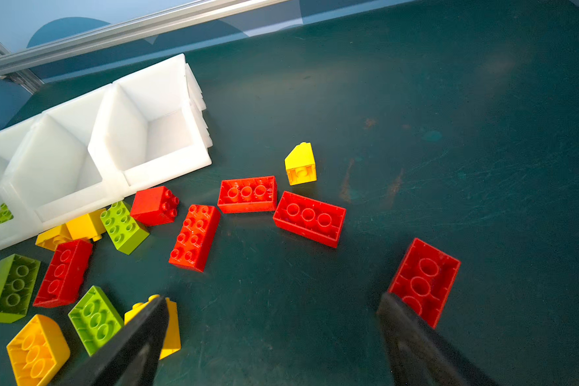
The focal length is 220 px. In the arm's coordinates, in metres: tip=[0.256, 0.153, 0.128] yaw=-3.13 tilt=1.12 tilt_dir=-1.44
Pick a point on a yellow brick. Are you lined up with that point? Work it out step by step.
Yellow brick: pixel (175, 347)
Going straight down, the gripper lands at: (295, 332)
Offset right in the image ≈ -0.106 m
Offset up in the image ≈ -0.008 m
Image right, in the arm's axes = (cos(yaw), sin(yaw)) = (cos(-3.13), sin(-3.13)) = (-1.000, -0.012)
Image up, in the arm's axes = (-sin(yaw), cos(yaw)) = (0.012, -1.000)
Move = offset right × image right + offset up × image up = -0.106 × (-1.000, -0.012) + (-0.008) × (0.012, -1.000) = (0.106, 0.009) m
Goal = tip + move = (0.256, 0.153) + (0.106, 0.009) = (0.362, 0.162) m
Distance to move = √(0.106² + 0.009²) = 0.106 m
Lined up (within 0.02 m)? 0.106 ≥ 0.02, so no
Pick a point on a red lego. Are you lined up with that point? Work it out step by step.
Red lego: pixel (315, 219)
Going straight down, the gripper lands at: (295, 332)
Offset right in the image ≈ 0.029 m
Offset up in the image ≈ 0.085 m
Image right, in the arm's axes = (cos(yaw), sin(yaw)) = (cos(-3.13), sin(-3.13)) = (-1.000, -0.012)
Image up, in the arm's axes = (-sin(yaw), cos(yaw)) = (0.012, -1.000)
Move = offset right × image right + offset up × image up = 0.029 × (-1.000, -0.012) + 0.085 × (0.012, -1.000) = (-0.028, -0.085) m
Goal = tip + move = (0.256, 0.153) + (-0.028, -0.085) = (0.228, 0.068) m
Distance to move = √((-0.028)² + (-0.085)²) = 0.089 m
Lined up (within 0.02 m)? 0.089 ≥ 0.02, so no
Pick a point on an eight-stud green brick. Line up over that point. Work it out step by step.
Eight-stud green brick: pixel (129, 233)
Going straight down, the gripper lands at: (295, 332)
Offset right in the image ≈ -0.186 m
Offset up in the image ≈ 0.097 m
Image right, in the arm's axes = (cos(yaw), sin(yaw)) = (cos(-3.13), sin(-3.13)) = (-1.000, -0.012)
Image up, in the arm's axes = (-sin(yaw), cos(yaw)) = (0.012, -1.000)
Move = offset right × image right + offset up × image up = -0.186 × (-1.000, -0.012) + 0.097 × (0.012, -1.000) = (0.187, -0.095) m
Goal = tip + move = (0.256, 0.153) + (0.187, -0.095) = (0.443, 0.058) m
Distance to move = √(0.187² + (-0.095)²) = 0.210 m
Lined up to begin with (within 0.02 m)? 0.210 ≥ 0.02, so no
